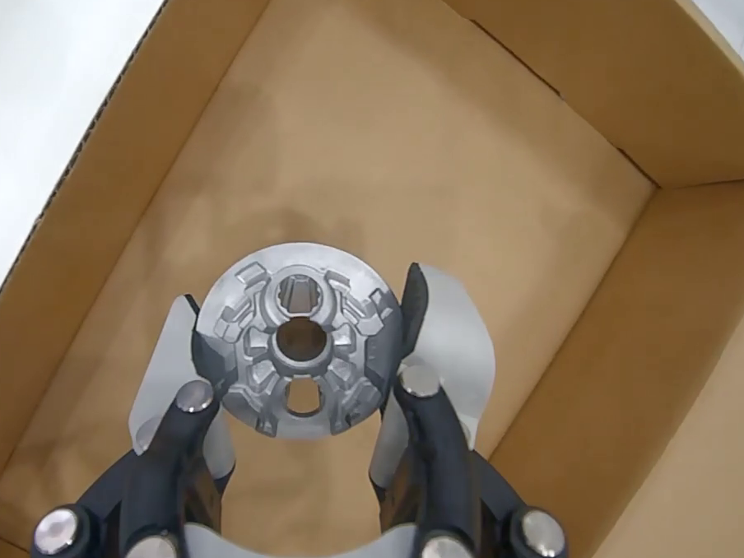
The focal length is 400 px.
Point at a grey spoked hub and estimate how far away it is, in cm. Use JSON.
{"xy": [295, 313], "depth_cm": 10.7}
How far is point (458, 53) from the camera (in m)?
0.174
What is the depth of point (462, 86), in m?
0.176
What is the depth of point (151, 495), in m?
0.066
